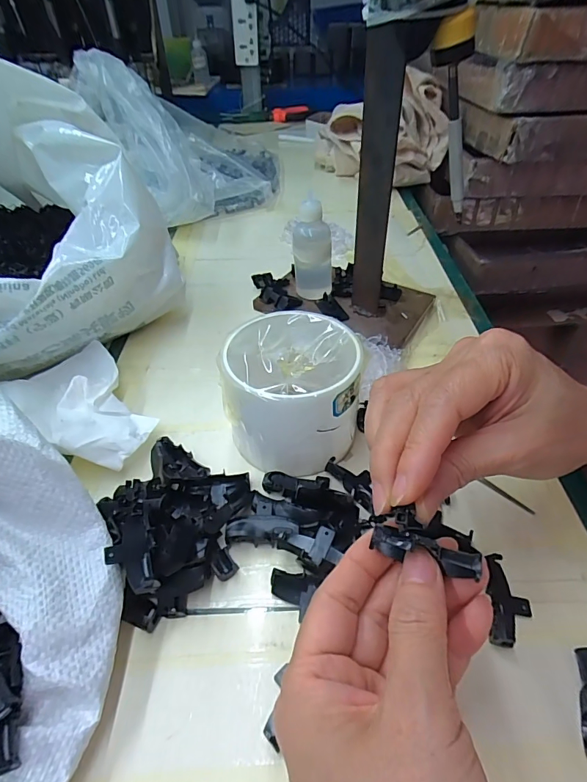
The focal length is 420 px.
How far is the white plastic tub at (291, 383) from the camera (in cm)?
27.5
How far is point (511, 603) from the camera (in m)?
0.205
